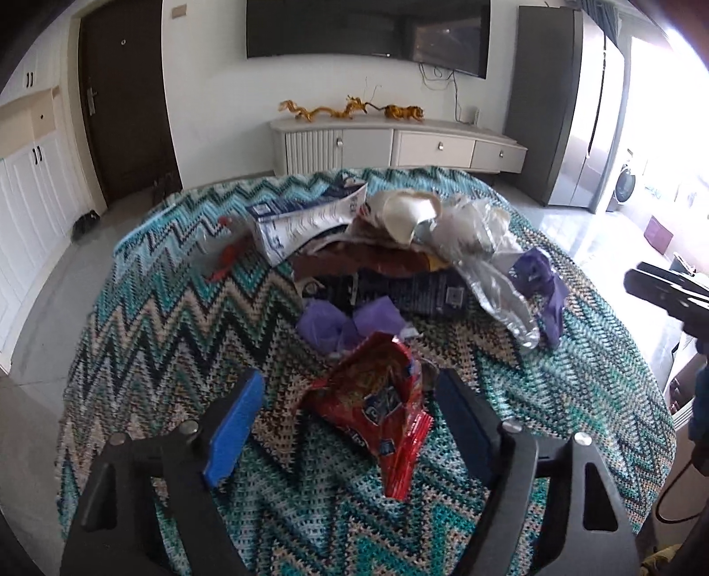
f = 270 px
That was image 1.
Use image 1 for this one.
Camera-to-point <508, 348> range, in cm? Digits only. 19.2
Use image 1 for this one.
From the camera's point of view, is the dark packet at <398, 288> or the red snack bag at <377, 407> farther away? dark packet
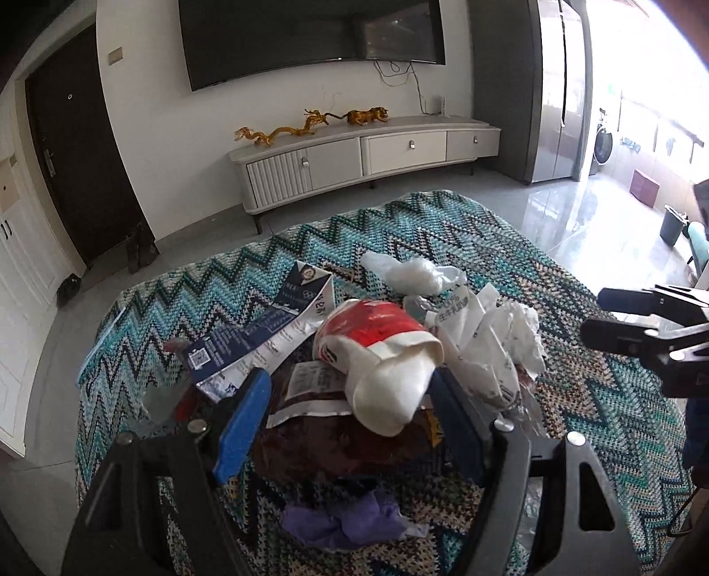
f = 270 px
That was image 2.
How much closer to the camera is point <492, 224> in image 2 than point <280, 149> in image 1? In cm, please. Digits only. 84.6
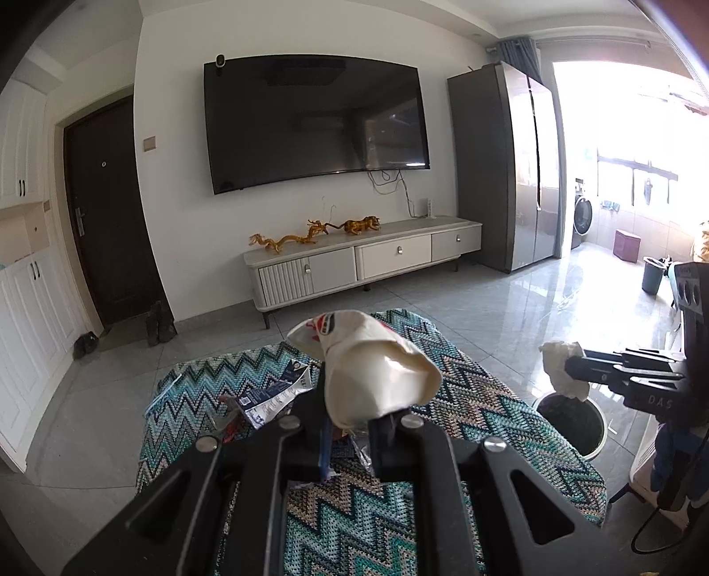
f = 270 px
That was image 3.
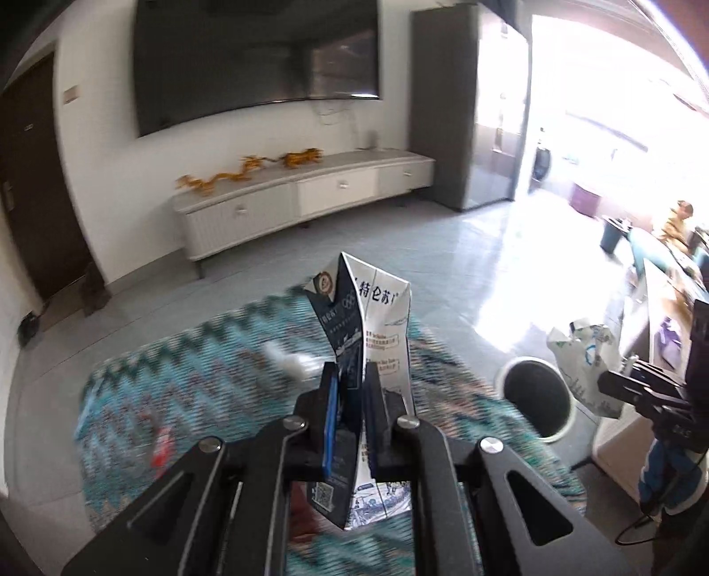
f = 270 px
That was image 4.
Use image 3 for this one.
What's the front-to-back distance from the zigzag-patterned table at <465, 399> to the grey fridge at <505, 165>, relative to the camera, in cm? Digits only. 125.9
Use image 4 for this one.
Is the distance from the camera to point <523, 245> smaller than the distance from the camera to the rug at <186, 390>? No
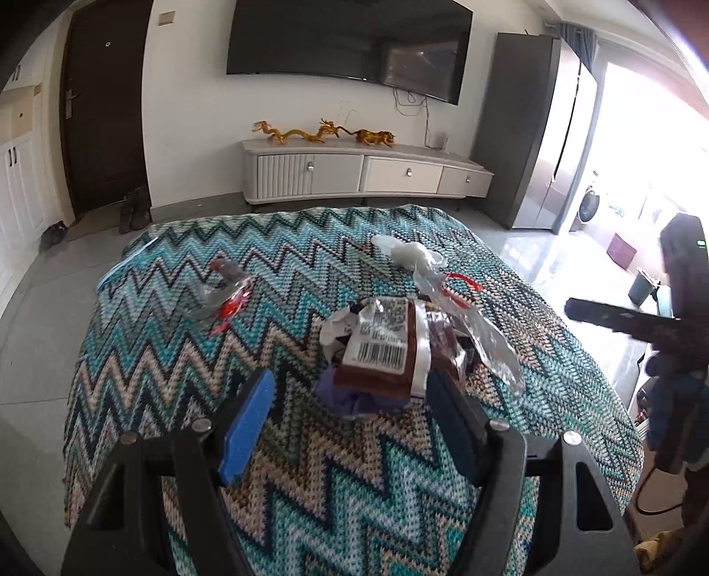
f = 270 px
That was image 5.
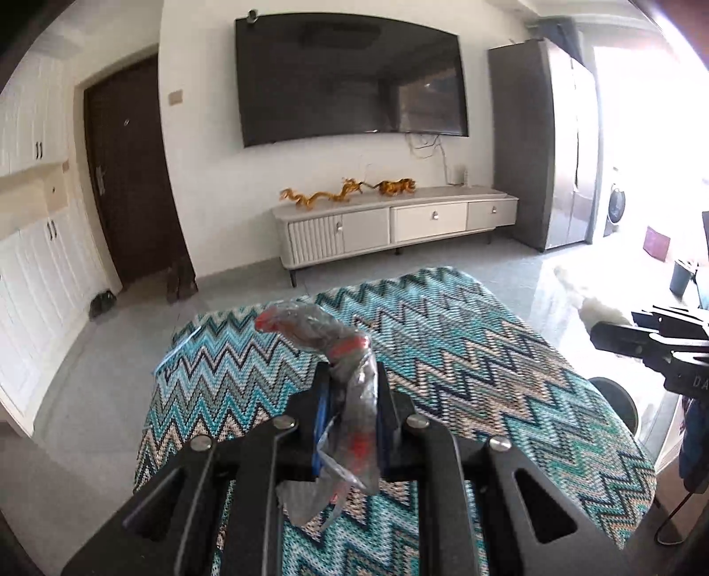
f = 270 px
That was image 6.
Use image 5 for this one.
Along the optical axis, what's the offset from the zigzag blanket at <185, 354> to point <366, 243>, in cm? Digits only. 18.2
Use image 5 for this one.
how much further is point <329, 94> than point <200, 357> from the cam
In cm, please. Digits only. 104.3
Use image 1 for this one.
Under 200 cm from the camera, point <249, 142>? Yes
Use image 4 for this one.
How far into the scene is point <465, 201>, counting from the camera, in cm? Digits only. 188.4
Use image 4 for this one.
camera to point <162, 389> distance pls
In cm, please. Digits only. 32.1
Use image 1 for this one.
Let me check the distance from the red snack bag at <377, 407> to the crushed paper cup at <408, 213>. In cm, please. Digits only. 11.4
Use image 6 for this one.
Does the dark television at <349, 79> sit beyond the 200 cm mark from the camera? No
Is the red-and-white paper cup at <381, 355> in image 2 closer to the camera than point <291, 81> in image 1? Yes
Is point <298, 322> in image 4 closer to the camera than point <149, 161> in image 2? Yes
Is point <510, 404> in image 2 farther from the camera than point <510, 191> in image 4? No
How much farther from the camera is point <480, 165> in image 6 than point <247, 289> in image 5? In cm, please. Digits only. 162.3
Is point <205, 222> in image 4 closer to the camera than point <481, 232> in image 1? No
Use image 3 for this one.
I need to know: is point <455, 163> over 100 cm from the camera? Yes
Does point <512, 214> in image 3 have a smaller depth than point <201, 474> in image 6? No
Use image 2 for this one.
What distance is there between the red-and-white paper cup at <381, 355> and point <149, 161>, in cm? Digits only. 158.5
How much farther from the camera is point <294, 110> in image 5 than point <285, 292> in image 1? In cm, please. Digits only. 101.8
